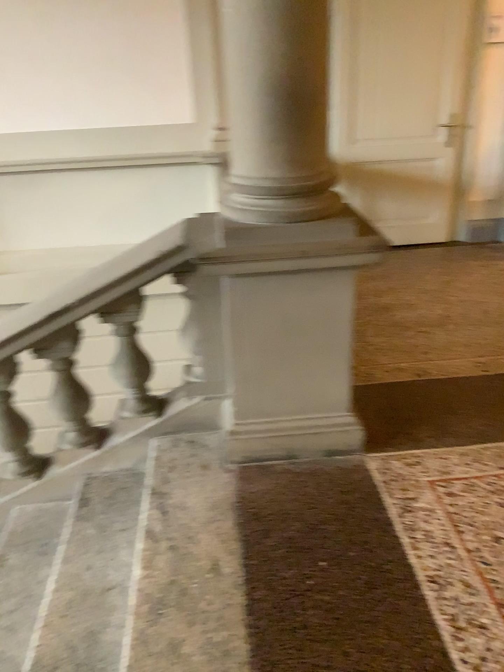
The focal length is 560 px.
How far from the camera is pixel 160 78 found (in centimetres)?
434

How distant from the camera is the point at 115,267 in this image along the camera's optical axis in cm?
235

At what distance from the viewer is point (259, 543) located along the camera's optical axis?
1.89 m

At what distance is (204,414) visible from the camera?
2486 mm

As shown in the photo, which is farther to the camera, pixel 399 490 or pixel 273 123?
pixel 399 490

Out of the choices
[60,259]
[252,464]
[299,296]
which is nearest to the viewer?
[299,296]

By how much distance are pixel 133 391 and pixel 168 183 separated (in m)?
2.68

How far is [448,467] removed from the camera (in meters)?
2.20

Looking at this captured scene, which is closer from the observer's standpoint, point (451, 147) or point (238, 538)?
point (238, 538)

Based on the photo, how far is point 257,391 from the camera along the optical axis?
2.21m

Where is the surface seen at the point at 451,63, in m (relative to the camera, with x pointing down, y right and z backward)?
(-2.08, 1.57, -4.36)

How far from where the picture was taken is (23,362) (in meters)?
2.35

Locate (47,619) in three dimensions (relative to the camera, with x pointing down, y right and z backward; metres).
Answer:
(0.98, -0.69, -1.89)

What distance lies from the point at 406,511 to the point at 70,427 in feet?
4.93

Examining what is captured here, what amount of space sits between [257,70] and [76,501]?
6.33 ft

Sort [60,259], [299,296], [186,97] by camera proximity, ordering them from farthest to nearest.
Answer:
[60,259] > [186,97] > [299,296]

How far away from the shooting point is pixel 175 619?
164 centimetres

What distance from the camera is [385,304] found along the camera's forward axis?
374cm

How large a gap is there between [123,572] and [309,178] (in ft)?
5.07

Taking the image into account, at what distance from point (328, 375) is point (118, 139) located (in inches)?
125

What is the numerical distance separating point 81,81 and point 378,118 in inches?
92.8

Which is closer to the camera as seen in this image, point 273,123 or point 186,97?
point 273,123

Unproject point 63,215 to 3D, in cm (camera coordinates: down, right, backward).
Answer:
(-96, -158, -471)
